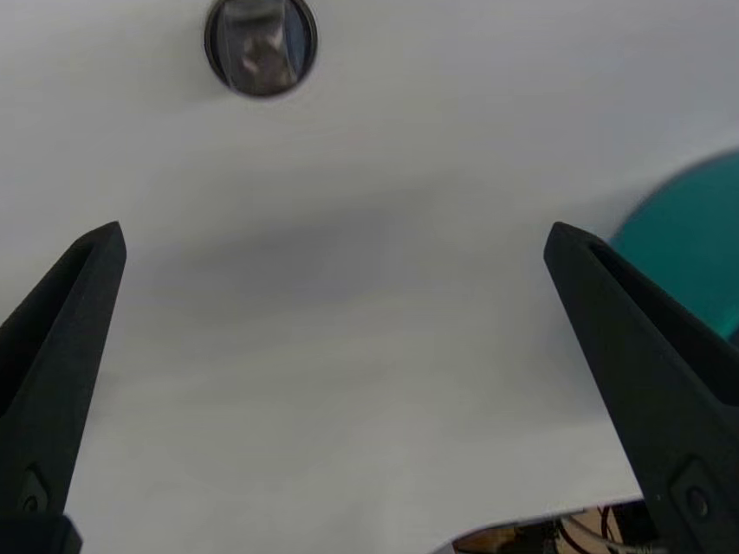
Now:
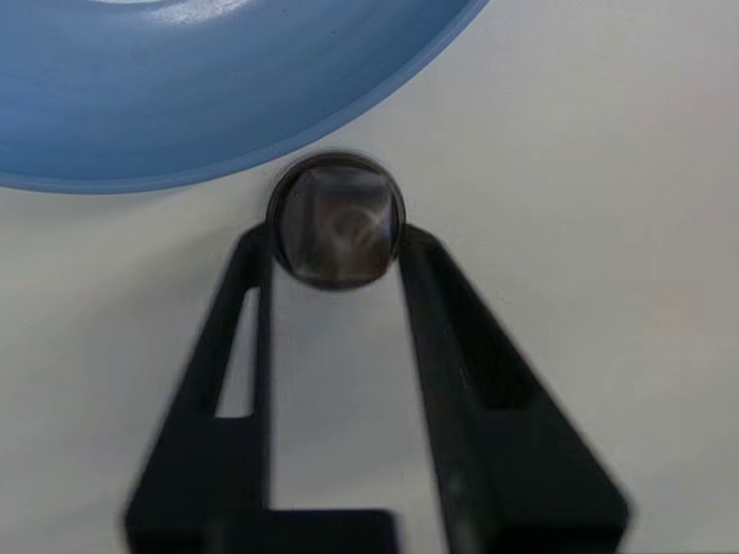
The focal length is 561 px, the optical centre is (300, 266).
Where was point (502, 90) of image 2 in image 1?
out of view
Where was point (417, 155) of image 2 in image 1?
out of view
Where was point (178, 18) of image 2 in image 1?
out of view
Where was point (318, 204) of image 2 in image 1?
moved
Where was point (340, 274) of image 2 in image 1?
moved
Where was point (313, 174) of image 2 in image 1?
moved
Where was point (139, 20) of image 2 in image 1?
out of view
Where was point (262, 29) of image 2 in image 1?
out of view
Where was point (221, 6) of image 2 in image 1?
out of view
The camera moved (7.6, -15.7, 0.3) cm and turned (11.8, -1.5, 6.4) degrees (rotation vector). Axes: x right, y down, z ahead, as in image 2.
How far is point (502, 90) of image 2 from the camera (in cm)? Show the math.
Same point in image 1: out of view, so can't triangulate
Depth by eye ≈ 14.0 cm
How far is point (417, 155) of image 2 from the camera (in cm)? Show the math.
Same point in image 1: out of view, so can't triangulate
Depth by eye ≈ 14.4 cm
